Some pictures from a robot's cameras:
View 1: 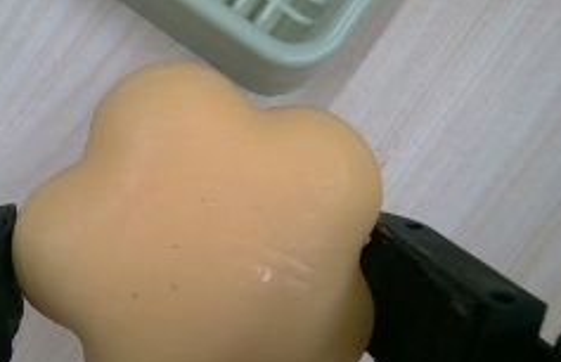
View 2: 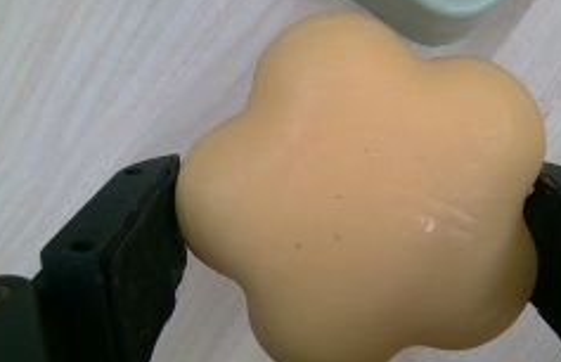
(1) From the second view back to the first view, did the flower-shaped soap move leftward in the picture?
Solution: Yes.
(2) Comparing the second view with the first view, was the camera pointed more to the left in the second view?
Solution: Yes.
